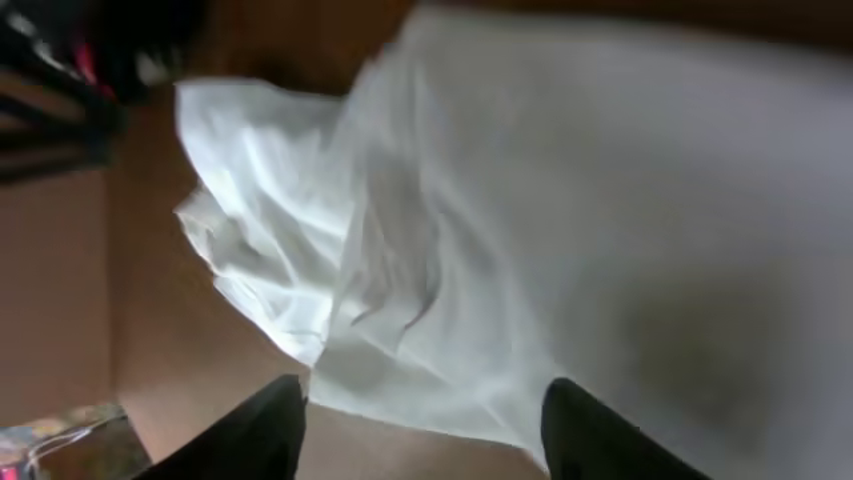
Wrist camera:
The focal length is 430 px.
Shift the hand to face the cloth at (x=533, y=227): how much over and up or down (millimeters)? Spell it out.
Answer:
forty-one millimetres to the right, eight millimetres up
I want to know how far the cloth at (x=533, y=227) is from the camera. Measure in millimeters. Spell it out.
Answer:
one hundred sixty-one millimetres
